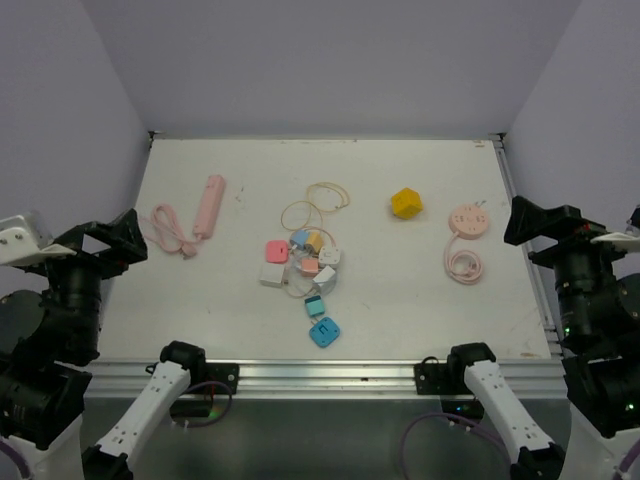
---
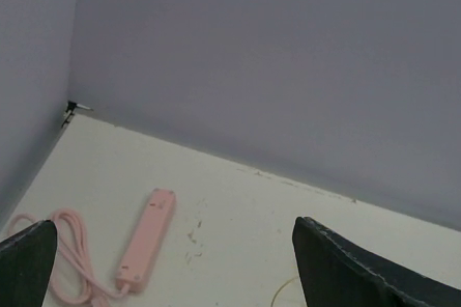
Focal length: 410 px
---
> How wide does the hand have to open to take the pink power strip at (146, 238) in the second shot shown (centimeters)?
4.7 centimetres
